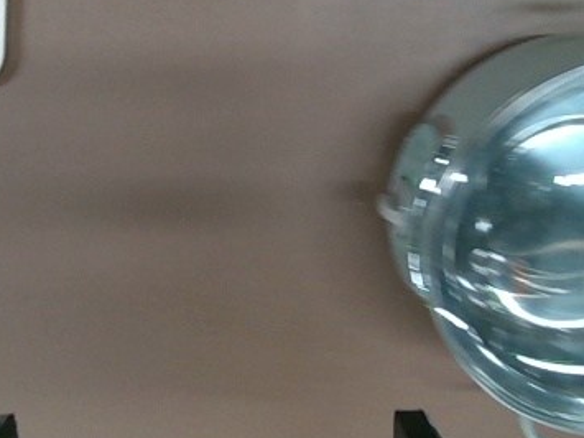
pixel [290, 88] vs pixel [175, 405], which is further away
Pixel [175, 405] is the more distant one.
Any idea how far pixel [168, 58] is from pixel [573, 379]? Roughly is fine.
Looks like 37cm.
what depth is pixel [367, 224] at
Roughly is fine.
Roughly 53cm.
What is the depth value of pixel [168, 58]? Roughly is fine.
It's roughly 49cm from the lens.
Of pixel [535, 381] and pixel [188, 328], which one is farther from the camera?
The more distant is pixel [188, 328].
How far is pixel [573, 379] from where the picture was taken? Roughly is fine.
I'd estimate 44cm.
